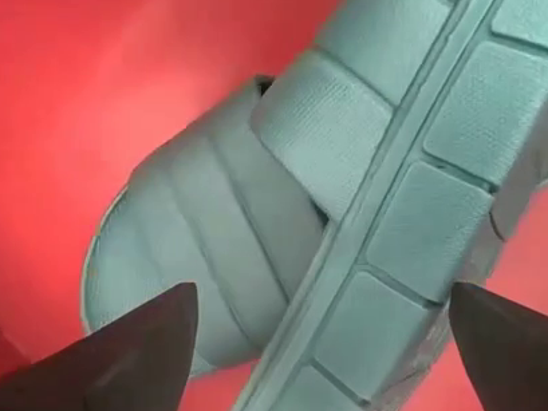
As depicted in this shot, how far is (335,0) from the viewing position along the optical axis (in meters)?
0.202

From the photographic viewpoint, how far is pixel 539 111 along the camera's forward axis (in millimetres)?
94

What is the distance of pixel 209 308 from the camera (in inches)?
6.50

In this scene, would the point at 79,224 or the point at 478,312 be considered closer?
the point at 478,312

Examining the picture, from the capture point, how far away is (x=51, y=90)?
9.29 inches

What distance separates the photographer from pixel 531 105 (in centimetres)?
9.4

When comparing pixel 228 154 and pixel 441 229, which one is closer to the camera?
pixel 441 229

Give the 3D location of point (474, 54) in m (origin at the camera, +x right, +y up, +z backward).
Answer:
(0.046, 0.035, -0.098)

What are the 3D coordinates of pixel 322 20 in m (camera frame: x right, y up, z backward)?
(0.023, 0.086, -0.204)

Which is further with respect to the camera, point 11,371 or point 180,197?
point 11,371

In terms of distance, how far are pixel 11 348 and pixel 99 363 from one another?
232 mm

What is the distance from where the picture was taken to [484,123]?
0.318 ft

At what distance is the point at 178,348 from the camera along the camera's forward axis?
0.089 m

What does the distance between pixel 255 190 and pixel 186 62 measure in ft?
0.328

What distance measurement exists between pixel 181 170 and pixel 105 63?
102 millimetres

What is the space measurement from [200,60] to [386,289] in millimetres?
159

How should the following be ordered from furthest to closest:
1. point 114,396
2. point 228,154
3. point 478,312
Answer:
point 228,154, point 478,312, point 114,396

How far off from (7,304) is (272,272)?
18.5cm

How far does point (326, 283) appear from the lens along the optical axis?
0.359 ft

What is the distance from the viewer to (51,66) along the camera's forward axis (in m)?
0.235

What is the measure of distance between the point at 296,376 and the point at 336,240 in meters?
0.038

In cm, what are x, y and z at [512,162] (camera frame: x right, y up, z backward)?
(5.4, 1.0, -9.5)

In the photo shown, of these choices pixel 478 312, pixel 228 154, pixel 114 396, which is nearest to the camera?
pixel 114 396
